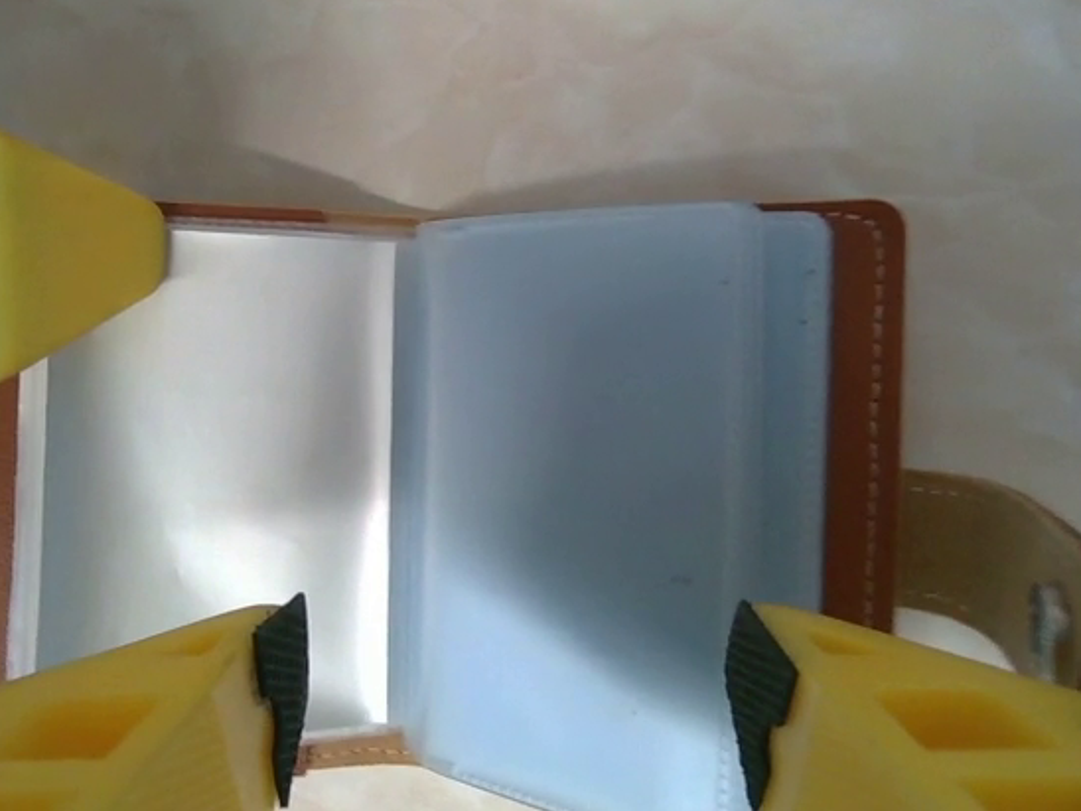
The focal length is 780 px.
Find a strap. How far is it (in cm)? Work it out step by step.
Pixel: (991, 559)
Opposite edges: (976, 631), (1044, 508)
Size in pixels = √((1044 - 976)² + (631 - 508)²) = 141 px
Physical size ≈ 2.2 cm
Distance from the camera = focal length × physical size / size in pixels = 780 × 2.2 / 141 = 12.2 cm
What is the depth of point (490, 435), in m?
0.128
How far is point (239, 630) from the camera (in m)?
0.082
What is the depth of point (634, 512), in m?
0.117
